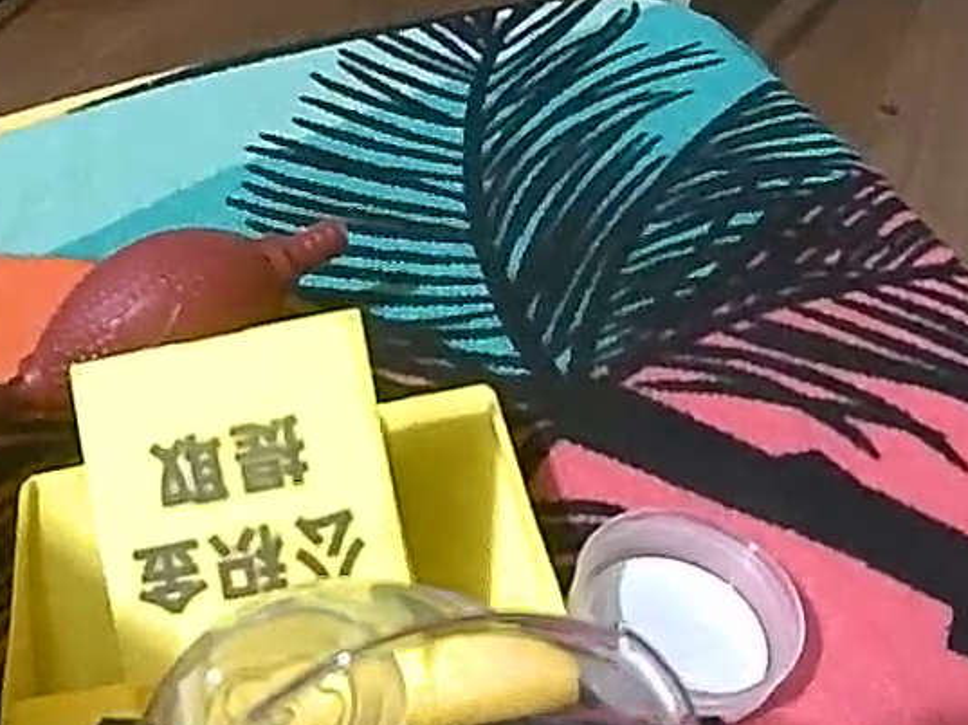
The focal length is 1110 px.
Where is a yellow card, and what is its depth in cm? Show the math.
Position in the image: (238, 480)
Opposite edges: (95, 528), (389, 468)
Size in pixels = sqrt((389 - 95)^2 + (528 - 468)^2) = 300 px
Physical size: about 4.9 cm
Distance = focal length * physical size / size in pixels = 1110 * 4.9 / 300 = 18.1 cm
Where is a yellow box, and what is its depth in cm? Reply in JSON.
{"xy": [458, 487], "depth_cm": 21.3}
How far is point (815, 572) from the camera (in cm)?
19.9
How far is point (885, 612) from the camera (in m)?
0.190
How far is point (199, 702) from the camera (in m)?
0.121
